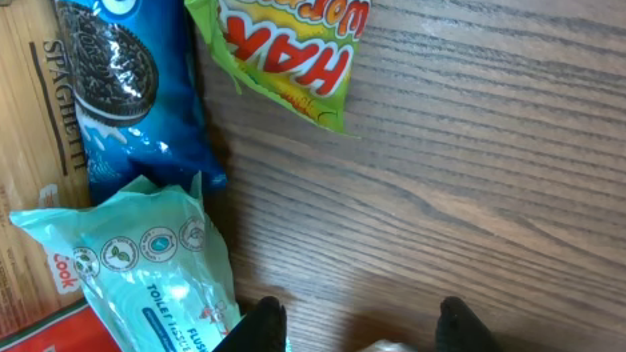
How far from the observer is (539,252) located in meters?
0.23

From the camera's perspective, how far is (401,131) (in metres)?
0.21

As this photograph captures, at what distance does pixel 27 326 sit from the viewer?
19.6cm

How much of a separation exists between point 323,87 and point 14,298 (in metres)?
0.15

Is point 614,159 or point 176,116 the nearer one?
point 176,116

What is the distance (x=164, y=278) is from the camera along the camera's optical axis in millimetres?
185

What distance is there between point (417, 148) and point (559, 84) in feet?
0.25

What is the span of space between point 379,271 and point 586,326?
5.30 inches

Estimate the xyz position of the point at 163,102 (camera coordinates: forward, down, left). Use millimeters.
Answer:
(177, -29, 58)

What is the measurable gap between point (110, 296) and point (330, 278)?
0.351ft

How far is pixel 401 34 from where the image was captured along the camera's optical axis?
0.19 m

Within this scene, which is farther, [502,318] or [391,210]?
[502,318]

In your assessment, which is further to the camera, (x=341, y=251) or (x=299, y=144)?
(x=341, y=251)

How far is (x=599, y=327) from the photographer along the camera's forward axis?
0.813ft

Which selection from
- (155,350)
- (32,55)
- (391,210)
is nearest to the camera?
(32,55)

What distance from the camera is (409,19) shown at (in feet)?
0.63

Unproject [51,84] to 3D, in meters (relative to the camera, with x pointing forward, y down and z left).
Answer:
(0.183, -0.037, 0.104)

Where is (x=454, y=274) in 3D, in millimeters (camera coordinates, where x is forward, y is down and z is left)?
(237, 55, -79)

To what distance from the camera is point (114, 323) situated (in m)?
0.19

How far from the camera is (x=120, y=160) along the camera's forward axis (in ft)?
0.60

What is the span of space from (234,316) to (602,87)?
20.9 cm

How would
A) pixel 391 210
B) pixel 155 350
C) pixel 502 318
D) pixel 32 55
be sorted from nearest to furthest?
pixel 32 55
pixel 155 350
pixel 391 210
pixel 502 318

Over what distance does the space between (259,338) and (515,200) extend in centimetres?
18.7
